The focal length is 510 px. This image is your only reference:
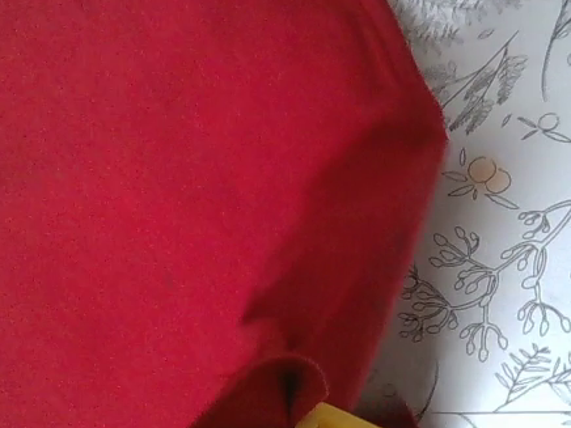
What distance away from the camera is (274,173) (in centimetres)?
24.9

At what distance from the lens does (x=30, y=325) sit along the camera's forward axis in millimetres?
338

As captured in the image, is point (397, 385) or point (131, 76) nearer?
point (397, 385)

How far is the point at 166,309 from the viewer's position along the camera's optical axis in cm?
28.1

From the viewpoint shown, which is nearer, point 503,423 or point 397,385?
point 503,423

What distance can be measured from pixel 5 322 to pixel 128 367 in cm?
11.8

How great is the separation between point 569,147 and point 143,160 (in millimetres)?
213

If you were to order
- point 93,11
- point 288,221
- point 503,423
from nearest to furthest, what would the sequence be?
point 503,423
point 288,221
point 93,11

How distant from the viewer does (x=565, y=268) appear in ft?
0.617

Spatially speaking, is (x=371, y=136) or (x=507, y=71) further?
(x=371, y=136)

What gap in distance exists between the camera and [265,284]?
249mm

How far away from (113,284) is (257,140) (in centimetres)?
12.8

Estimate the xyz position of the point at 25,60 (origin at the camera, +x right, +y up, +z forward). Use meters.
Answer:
(-0.176, 0.103, 0.345)

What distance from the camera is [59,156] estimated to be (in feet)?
1.072

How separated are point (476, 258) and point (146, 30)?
0.216m

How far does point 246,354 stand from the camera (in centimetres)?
25.3

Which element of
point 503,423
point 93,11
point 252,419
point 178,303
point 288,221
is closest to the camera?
point 252,419

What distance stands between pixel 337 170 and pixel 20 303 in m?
0.247

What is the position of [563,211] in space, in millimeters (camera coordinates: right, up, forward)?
(103, 1, 189)

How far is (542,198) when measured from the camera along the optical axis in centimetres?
19.3

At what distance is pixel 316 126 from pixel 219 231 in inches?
2.92

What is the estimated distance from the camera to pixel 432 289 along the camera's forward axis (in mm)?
214

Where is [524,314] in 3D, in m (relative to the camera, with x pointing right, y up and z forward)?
(0.092, -0.039, 0.195)
